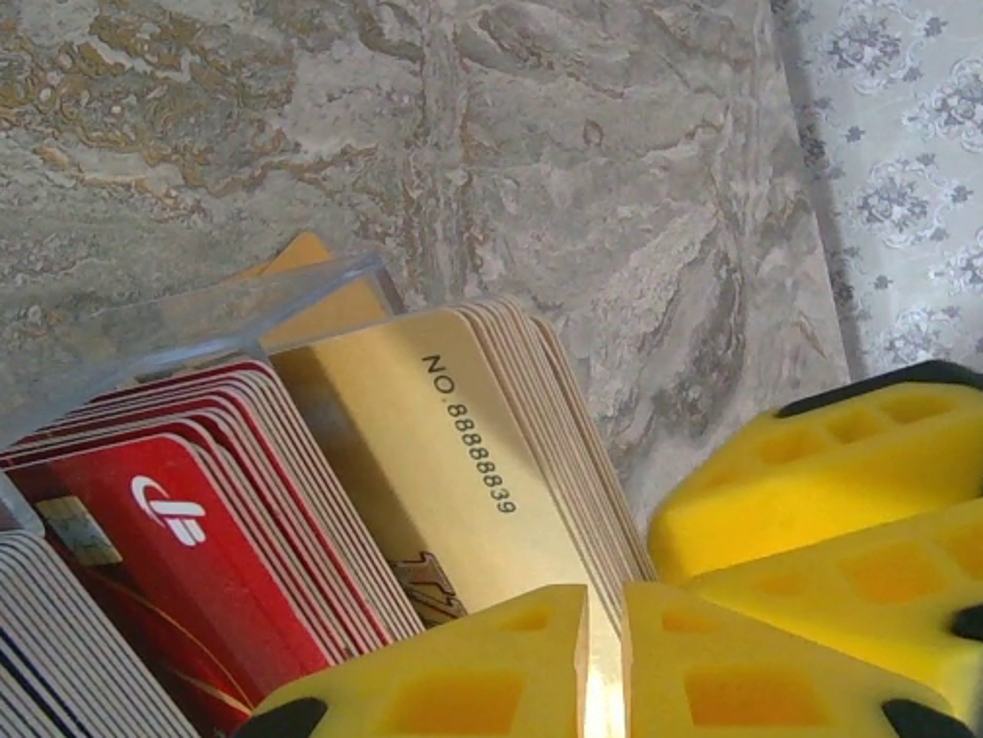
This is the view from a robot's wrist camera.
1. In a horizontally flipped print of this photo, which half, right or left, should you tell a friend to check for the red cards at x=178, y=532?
right
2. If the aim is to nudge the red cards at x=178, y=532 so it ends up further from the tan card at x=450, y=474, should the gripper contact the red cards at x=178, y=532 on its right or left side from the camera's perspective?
right
